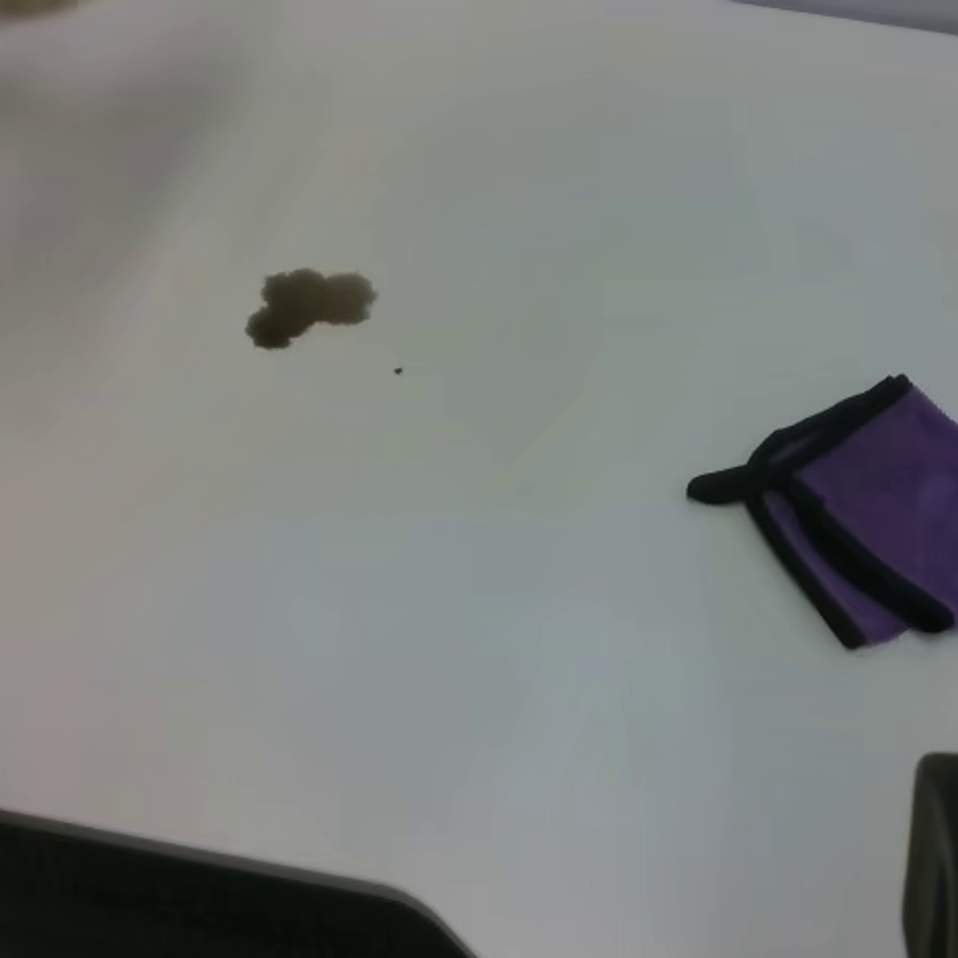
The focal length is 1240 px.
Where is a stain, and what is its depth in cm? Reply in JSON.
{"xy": [310, 303], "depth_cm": 62.1}
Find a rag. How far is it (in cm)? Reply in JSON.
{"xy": [901, 508], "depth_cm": 54.9}
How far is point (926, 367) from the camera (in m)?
0.606
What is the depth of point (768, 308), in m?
0.625
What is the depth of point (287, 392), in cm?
59.1
